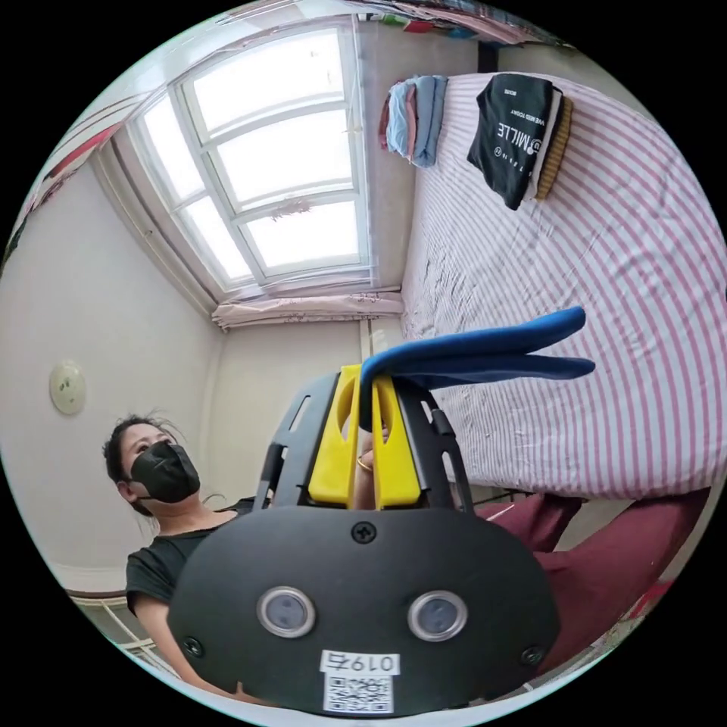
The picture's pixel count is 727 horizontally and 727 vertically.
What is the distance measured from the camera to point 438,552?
4.0cm

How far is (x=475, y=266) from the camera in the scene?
0.871m

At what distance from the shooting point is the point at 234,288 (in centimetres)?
262.8

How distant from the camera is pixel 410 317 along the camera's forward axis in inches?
94.34

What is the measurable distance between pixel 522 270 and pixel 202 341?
350.7 centimetres

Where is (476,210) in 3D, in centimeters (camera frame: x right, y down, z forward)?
(50.2, -72.6, 72.5)

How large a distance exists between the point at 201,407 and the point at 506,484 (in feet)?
11.032

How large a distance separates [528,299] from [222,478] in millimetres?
3337

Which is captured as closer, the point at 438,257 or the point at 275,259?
the point at 438,257

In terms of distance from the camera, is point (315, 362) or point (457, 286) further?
point (315, 362)

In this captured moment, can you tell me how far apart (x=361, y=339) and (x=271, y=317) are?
51.22 inches

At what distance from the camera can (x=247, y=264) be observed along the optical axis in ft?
7.546

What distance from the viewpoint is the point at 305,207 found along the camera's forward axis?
180.6cm

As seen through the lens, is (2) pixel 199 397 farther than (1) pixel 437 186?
Yes

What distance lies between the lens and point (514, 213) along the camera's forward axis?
50.7 centimetres

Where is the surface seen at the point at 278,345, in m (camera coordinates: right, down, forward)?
(-1.252, -0.359, 2.883)

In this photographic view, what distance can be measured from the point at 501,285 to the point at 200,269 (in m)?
3.028

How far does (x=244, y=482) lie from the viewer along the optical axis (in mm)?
2182

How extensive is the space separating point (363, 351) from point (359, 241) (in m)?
1.403

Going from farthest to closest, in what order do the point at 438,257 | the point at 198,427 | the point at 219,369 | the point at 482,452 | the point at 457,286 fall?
the point at 219,369, the point at 198,427, the point at 438,257, the point at 457,286, the point at 482,452

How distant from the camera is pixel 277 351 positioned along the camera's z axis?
284.7 cm

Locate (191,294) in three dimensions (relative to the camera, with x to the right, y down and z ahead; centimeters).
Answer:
(-232.5, -101.1, 217.5)

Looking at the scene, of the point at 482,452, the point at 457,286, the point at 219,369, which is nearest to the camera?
the point at 482,452
